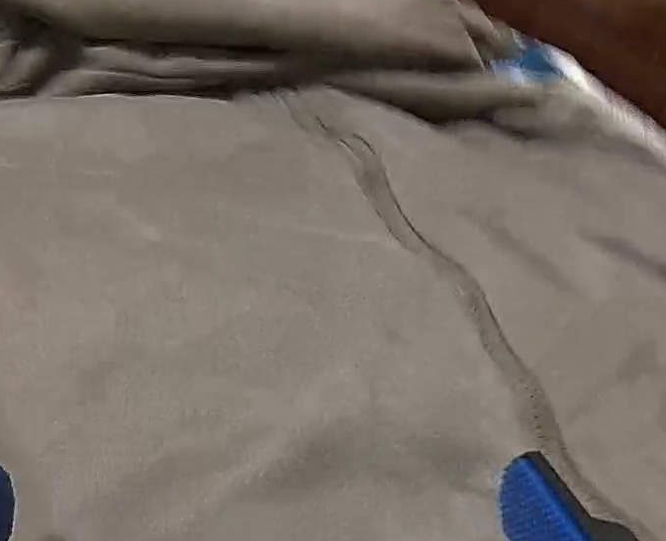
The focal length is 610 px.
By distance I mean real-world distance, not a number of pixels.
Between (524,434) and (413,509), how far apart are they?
0.177ft

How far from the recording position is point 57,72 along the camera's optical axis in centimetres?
30.1

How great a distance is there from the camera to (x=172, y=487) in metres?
0.13

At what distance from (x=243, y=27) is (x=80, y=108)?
10.8 cm

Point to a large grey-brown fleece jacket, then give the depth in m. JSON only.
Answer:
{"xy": [180, 298], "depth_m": 0.177}

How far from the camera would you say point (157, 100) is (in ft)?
1.02

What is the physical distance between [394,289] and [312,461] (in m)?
0.09

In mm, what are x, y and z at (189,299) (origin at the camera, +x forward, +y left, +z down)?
(178, 43, 8)

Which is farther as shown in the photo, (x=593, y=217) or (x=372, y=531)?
(x=593, y=217)

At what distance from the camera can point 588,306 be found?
0.779ft

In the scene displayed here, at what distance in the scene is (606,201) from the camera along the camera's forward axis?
1.002 feet

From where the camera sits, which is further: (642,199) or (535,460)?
(642,199)

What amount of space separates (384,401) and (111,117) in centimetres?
20.1

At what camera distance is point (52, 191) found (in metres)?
0.21

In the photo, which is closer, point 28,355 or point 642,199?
point 28,355

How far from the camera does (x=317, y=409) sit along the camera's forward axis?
15.7 centimetres

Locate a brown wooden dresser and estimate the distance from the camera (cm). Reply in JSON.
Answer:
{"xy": [655, 60], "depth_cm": 88.2}

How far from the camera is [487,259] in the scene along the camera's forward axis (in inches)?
9.79

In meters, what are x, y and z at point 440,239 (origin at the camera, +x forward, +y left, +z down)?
(0.254, -0.045, -0.013)
